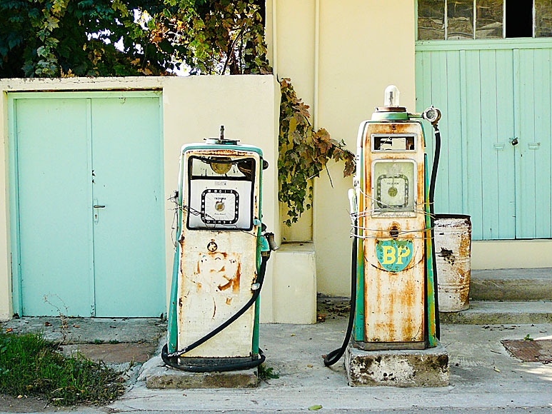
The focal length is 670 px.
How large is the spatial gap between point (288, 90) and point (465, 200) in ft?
8.06

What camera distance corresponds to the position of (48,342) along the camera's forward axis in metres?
6.04

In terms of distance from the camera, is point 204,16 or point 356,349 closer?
point 356,349

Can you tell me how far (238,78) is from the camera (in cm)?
668

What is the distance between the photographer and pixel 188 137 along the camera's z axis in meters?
6.72

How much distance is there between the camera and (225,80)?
6.69 meters

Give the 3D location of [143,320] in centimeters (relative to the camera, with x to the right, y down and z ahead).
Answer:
(-136, 117, 692)

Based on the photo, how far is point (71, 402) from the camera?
4752mm

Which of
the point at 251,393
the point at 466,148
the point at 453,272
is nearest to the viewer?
the point at 251,393

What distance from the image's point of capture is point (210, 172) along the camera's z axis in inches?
211

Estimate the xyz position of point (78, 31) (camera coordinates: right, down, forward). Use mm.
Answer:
(-2205, -1962, 7481)

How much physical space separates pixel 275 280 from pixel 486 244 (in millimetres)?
2615

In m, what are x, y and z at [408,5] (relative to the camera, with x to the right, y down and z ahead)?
(1.47, -2.25, 7.47)

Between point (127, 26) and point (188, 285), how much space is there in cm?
409

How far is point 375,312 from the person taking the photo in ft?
16.4

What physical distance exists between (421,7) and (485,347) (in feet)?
13.2

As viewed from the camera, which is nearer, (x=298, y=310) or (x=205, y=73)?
(x=298, y=310)

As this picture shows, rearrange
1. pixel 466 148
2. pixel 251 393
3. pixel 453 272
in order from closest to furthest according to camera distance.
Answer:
pixel 251 393 → pixel 453 272 → pixel 466 148

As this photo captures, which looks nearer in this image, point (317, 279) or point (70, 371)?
point (70, 371)

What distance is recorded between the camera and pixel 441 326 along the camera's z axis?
21.6ft

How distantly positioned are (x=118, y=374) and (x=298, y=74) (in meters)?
3.90

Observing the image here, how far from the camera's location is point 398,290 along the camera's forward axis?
500 cm

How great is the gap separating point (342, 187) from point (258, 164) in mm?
2777
